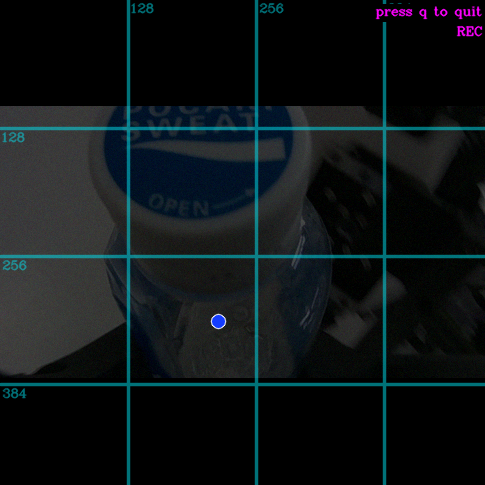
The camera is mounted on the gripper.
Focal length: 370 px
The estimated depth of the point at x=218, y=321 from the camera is 8.1 cm.
